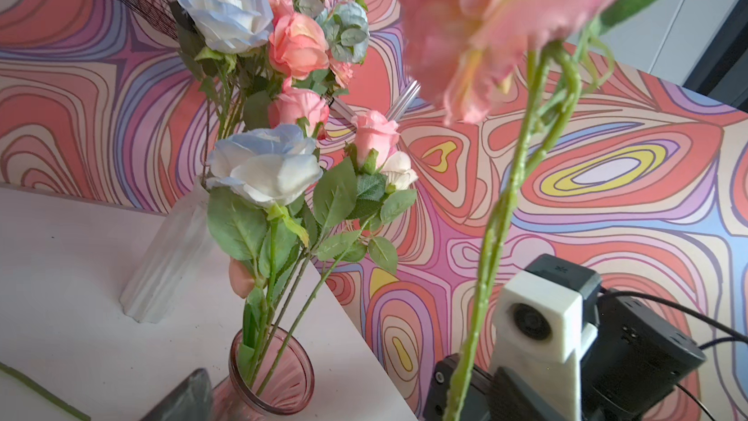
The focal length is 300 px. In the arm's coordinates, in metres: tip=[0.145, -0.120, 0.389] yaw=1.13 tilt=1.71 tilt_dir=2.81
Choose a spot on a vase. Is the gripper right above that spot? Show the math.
Vase: pixel (243, 416)
Spot straight below the gripper: below the picture
Offset right in the picture ≈ 0.038 m
Offset up in the picture ≈ 0.157 m
Picture right, in the arm's axes = (cos(yaw), sin(yaw)) = (cos(1.13), sin(1.13)) = (0.427, 0.904)
Picture up, in the arm's axes = (-sin(yaw), cos(yaw)) = (-0.904, 0.427)
Move = offset right · picture right + offset up · picture up = 0.038 · (0.427, 0.904) + 0.157 · (-0.904, 0.427) = (-0.126, 0.101) m
Goal = tip + move = (0.145, -0.120) + (-0.126, 0.101) = (0.019, -0.019) m
Distance to move = √((-0.126)² + 0.101²) = 0.161 m
Lined up (within 0.02 m)? 0.161 ≥ 0.02, so no
